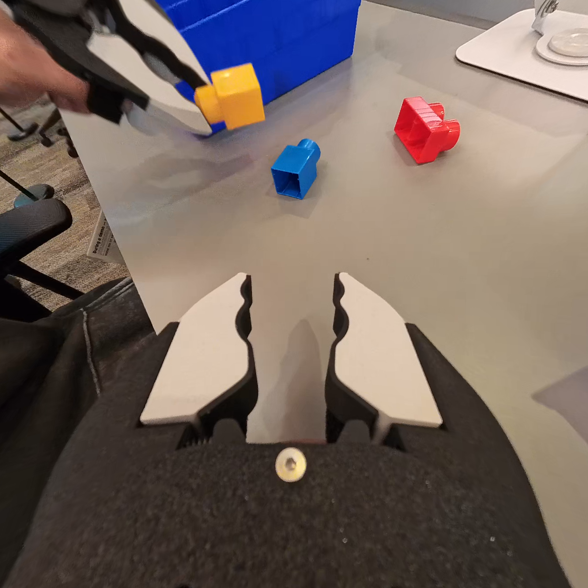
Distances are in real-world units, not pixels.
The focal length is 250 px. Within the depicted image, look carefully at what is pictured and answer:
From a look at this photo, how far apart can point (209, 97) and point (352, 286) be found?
22.5 centimetres

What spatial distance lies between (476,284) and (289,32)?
0.360 meters

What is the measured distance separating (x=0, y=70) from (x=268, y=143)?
225 millimetres

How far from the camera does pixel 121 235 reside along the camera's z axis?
0.904ft

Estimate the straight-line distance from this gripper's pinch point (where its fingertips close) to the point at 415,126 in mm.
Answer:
228

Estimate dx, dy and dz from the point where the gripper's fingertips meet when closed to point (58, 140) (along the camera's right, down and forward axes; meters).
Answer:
(-1.816, -1.172, 1.758)

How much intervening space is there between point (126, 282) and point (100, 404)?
1.053 ft

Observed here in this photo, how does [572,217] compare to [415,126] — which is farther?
[415,126]

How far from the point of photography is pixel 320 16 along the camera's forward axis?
307 mm

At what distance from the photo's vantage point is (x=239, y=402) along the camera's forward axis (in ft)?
0.230

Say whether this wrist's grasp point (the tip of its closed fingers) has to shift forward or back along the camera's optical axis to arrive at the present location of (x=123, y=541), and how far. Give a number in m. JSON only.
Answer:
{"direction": "back", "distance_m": 0.104}

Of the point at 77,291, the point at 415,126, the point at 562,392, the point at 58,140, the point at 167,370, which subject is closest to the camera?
the point at 167,370

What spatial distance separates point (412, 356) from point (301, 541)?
0.186 ft

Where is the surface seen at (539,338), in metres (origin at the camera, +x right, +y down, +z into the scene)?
(0.166, 0.030, 0.167)

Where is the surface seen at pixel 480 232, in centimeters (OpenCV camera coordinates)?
(15.9, -5.2, 21.0)

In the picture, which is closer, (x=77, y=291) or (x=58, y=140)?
(x=77, y=291)

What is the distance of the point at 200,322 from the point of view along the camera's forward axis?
0.091 meters

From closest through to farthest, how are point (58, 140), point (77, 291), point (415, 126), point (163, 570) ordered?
point (163, 570)
point (415, 126)
point (77, 291)
point (58, 140)

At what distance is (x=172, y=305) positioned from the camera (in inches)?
8.76

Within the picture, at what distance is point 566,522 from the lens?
0.415 ft

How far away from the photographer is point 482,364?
16.5cm

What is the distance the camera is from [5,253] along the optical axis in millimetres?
318

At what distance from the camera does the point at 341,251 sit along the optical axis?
0.730ft

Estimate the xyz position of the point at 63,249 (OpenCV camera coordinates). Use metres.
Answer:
(-1.255, -0.242, 1.342)

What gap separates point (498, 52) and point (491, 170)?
22.0cm

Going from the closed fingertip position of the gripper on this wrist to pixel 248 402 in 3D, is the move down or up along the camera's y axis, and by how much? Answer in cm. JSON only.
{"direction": "down", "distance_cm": 4.2}

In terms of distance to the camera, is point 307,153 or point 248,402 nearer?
point 248,402
